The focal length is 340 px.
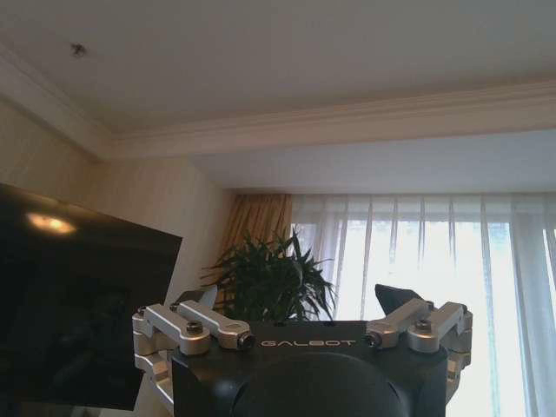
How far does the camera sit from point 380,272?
239.4cm

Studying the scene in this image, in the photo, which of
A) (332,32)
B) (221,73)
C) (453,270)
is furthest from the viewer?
(453,270)

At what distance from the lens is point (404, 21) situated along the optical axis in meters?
1.413

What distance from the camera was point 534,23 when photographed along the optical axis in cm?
133.7

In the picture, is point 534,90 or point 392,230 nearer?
point 534,90

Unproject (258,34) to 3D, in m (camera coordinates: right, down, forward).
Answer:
(-0.098, -0.830, 1.592)

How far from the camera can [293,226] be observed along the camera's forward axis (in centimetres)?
280.4

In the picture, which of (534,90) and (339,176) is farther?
(339,176)

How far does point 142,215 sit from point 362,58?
1.652 m

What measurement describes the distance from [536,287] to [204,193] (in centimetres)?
225.8

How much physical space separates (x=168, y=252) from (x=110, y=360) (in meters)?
0.609

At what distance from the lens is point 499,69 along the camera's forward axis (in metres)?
1.555

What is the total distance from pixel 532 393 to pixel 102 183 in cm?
303.9

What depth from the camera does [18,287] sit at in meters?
1.592

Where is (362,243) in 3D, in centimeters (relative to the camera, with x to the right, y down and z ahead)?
(61.9, 23.8, 254.0)

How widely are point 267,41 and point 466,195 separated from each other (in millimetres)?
1712

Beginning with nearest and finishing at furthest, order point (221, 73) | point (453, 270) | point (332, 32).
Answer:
point (332, 32) → point (221, 73) → point (453, 270)

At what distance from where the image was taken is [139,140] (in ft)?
8.397

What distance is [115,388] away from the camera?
166.3cm

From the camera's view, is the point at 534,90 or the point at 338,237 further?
the point at 338,237

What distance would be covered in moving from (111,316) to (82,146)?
1.362 meters

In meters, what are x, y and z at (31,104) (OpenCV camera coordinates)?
(-1.561, -0.674, 2.137)

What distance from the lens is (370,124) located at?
6.109ft
